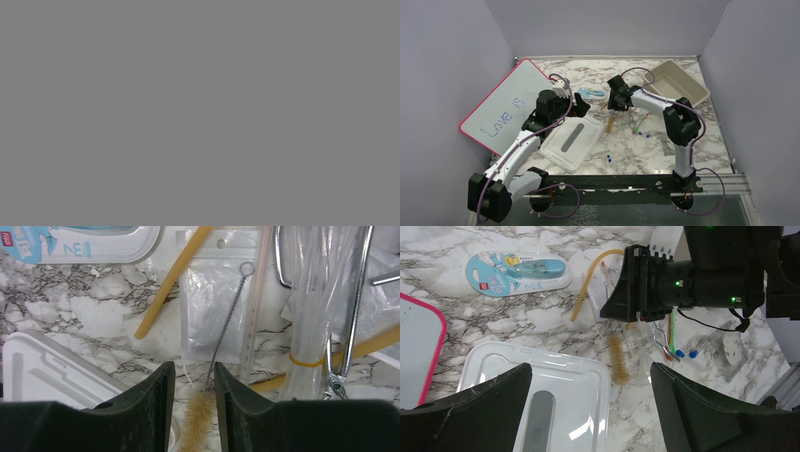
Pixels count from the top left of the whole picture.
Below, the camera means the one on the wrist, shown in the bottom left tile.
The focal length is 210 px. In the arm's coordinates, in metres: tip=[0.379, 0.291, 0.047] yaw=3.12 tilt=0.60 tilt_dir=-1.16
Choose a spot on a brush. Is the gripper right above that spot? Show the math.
Brush: pixel (225, 327)
Going straight down, the gripper lands at: (204, 352)
Error right in the picture ≈ 0.018 m
Error up in the picture ≈ 0.022 m
Picture right, in the arm's axes = (cos(yaw), sin(yaw)) = (cos(3.12), sin(3.12)) = (-1.000, 0.022)
Picture up, in the arm's axes = (-sin(yaw), cos(yaw)) = (-0.022, -1.000)
Move = error right · picture right + error up · picture up = 0.018 · (-1.000, 0.022) + 0.022 · (-0.022, -1.000) = (-0.018, -0.022) m
New position = tip + move = (0.379, 0.291) + (-0.018, -0.022) = (0.361, 0.269) m
Distance to move = √((-0.018)² + (-0.022)²) = 0.028 m
Lined up (within 0.02 m)? 0.028 ≥ 0.02, so no
